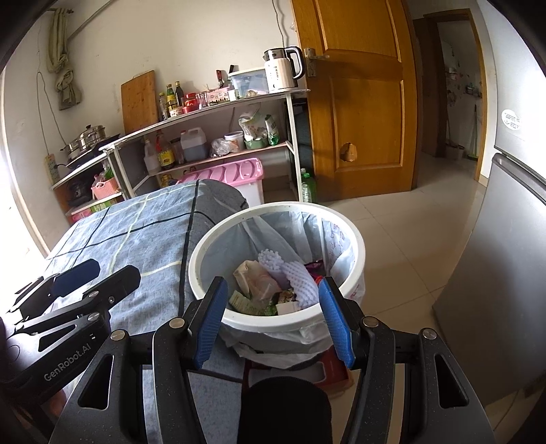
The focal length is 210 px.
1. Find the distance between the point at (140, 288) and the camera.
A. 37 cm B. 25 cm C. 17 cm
B
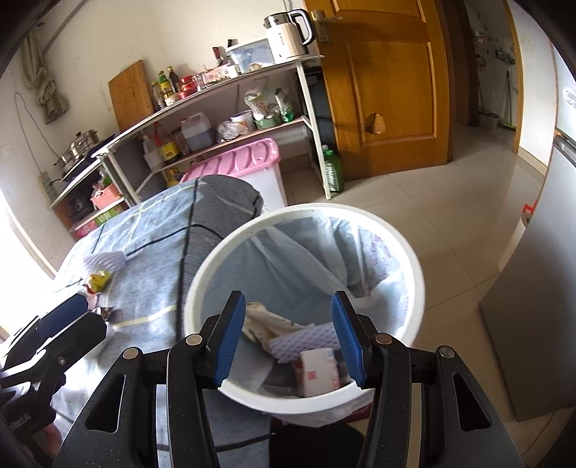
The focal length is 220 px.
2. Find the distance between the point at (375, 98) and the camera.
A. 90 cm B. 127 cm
A
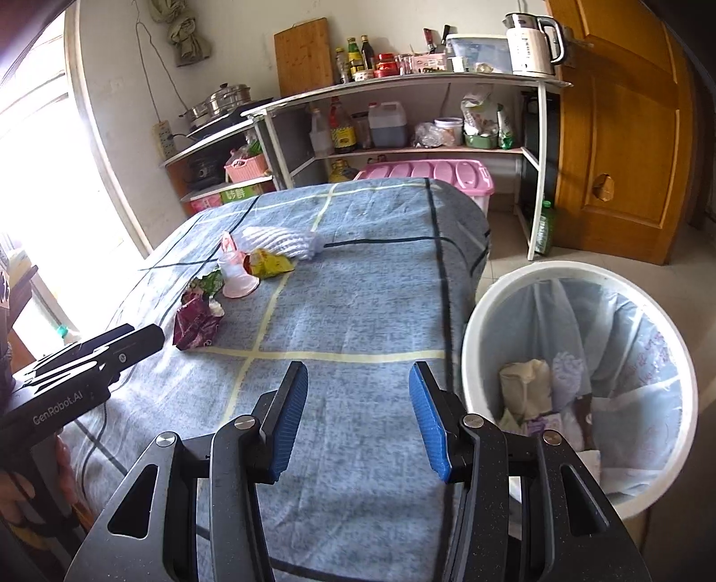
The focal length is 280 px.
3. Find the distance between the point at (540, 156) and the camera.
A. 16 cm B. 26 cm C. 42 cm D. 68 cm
D
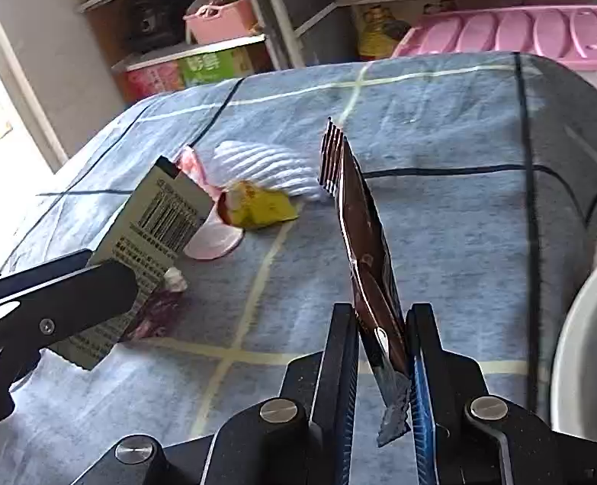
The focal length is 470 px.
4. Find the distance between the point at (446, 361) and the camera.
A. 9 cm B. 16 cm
A
